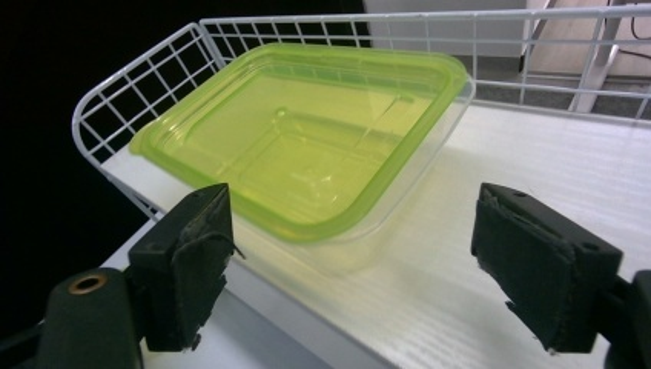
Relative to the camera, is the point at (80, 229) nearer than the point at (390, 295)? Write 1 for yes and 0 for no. 0
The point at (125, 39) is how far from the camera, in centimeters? 101.2 centimetres
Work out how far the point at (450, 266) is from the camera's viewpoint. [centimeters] 13.5 centimetres
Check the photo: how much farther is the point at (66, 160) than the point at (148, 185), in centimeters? 74.7 centimetres
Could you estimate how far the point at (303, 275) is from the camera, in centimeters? 15.1 centimetres
